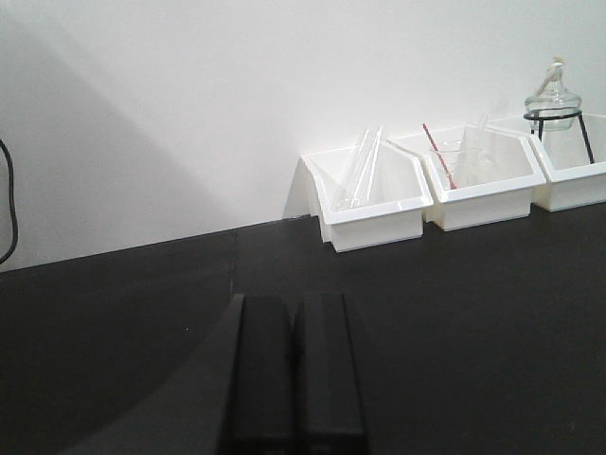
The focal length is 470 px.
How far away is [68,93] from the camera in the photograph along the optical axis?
76.4 centimetres

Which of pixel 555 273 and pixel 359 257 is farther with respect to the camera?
pixel 359 257

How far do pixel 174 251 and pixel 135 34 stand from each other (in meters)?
0.357

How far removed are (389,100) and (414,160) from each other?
0.192 meters

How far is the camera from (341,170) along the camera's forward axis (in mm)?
837

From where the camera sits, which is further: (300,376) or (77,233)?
(77,233)

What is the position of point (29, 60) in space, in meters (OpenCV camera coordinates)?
(-0.417, -0.233, 0.745)

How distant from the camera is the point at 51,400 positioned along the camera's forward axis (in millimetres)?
454

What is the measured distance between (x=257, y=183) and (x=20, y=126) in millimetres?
398

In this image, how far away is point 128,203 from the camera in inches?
32.34

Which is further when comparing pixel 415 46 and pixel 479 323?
pixel 415 46

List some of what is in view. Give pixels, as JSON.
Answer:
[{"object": "thin dark cable", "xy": [11, 203]}]

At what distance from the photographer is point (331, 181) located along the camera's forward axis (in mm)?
833

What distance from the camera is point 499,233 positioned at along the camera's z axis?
2.093 ft

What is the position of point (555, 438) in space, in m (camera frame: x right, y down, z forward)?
(0.178, 0.157, 0.317)

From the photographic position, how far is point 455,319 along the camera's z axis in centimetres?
46.8

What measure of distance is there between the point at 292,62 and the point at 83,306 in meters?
0.497

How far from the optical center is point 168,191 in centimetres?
82.4
